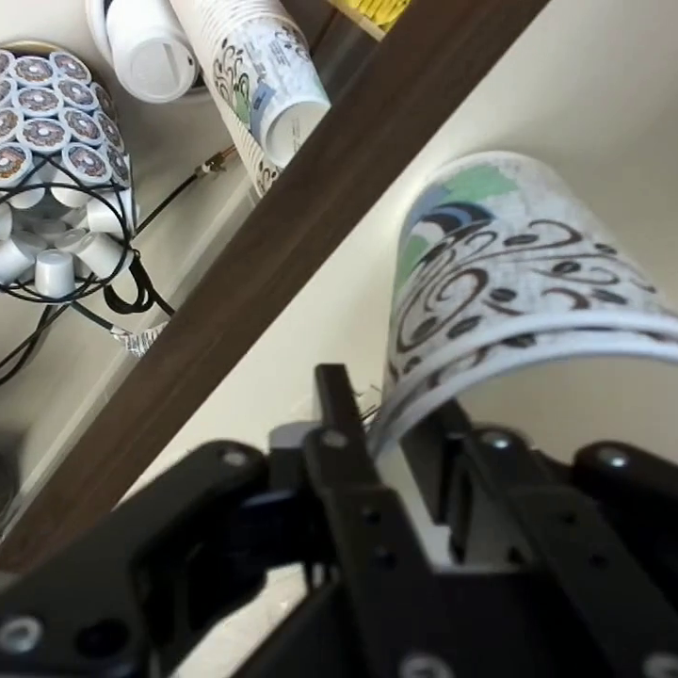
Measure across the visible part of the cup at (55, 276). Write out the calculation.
Physical size ≈ 5.3 cm
Edges: (55, 250), (55, 298)
Apparent size = 298 - 250 = 48 px
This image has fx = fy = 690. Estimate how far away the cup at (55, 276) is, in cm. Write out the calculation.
Distance from the camera = focal length * physical size / apparent size = 690 * 5.3 / 48 = 76.2 cm
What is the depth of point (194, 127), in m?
0.853
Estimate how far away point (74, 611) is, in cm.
8.6
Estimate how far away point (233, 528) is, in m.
0.116
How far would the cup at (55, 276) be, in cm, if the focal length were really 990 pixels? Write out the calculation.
Distance from the camera = focal length * physical size / apparent size = 990 * 5.3 / 48 = 109.3 cm
